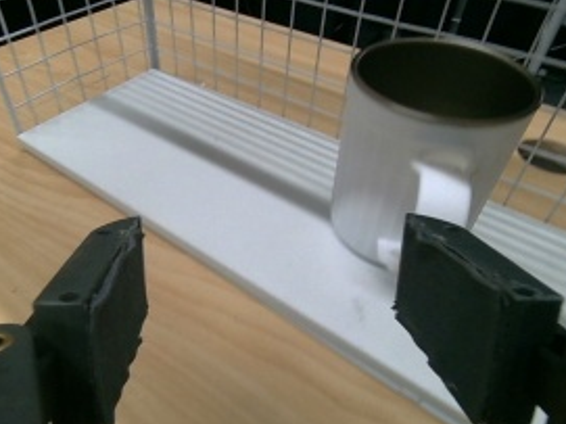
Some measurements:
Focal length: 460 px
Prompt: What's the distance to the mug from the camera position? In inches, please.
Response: 10.0 inches.

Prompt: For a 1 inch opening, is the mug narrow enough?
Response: No.

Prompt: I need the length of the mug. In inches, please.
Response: 4.9 inches.

